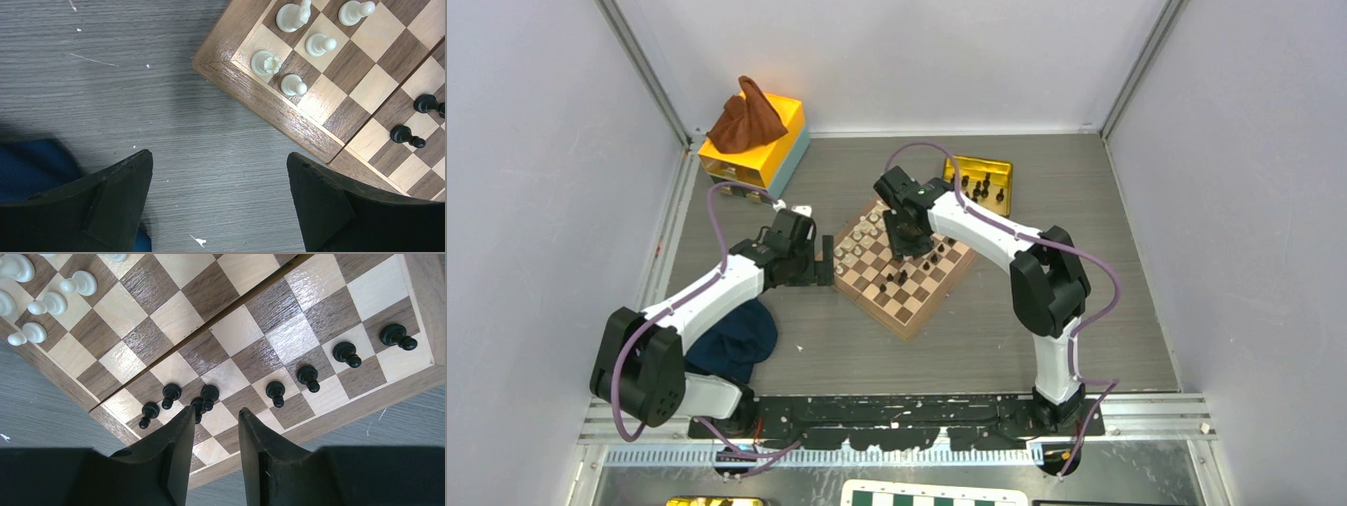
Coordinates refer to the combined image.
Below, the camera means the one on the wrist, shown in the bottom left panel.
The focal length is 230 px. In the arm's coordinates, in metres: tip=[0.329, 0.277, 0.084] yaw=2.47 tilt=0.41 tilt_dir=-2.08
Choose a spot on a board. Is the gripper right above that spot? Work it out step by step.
Board: at (294, 338)
Where the gripper would land: (219, 380)
Gap right in the picture ≈ 0.054 m
Gap up in the picture ≈ 0.038 m
Picture right, in the arm's axes = (cos(yaw), sin(yaw)) = (cos(2.47), sin(2.47)) = (-0.783, 0.622)
Picture up, in the arm's axes = (-sin(yaw), cos(yaw)) = (-0.622, -0.783)
Move = gap right × picture right + gap up × picture up = 0.054 × (-0.783, 0.622) + 0.038 × (-0.622, -0.783) = (-0.066, 0.004) m
Target = tip + move = (0.329, 0.277) + (-0.066, 0.004) = (0.263, 0.281) m
Length of the move = √((-0.066)² + 0.004²) = 0.066 m
Lined up (within 0.02 m)? 0.066 ≥ 0.02, so no
